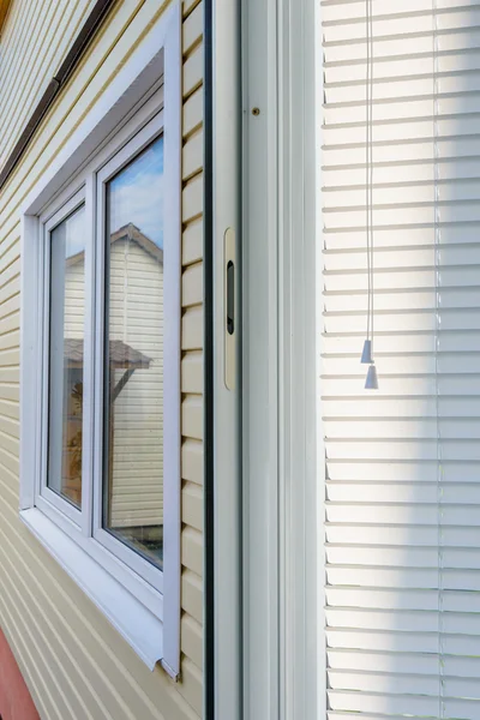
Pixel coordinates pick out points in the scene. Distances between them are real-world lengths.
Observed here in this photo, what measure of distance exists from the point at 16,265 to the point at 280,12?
277cm

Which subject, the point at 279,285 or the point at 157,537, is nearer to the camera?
the point at 279,285

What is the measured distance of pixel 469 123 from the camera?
0.92 metres

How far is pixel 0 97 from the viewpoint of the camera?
4.09 meters

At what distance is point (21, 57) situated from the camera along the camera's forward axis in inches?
136

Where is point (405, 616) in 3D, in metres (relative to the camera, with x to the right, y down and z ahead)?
(0.25, 0.39, 0.93)

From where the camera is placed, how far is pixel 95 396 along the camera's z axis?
2219 millimetres

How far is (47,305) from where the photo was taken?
120 inches

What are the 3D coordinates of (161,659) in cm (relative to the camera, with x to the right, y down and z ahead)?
(-18, 70, 143)

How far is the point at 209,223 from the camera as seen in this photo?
0.84 m

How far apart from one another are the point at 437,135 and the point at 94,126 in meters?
1.42

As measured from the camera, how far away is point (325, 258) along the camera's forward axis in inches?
39.4

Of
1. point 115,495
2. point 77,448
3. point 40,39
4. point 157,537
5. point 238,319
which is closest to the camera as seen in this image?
point 238,319

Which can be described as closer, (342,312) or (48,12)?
(342,312)

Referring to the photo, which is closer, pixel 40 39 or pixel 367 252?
pixel 367 252

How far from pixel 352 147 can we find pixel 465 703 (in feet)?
2.82

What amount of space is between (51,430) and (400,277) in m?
2.36

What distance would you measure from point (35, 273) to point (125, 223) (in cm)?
125

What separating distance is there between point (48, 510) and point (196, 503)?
173 cm

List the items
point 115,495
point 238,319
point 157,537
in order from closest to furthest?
point 238,319, point 157,537, point 115,495

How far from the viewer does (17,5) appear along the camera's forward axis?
3641mm

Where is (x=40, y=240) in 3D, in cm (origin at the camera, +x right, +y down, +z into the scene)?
(-103, -61, 316)

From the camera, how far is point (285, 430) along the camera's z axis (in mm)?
911
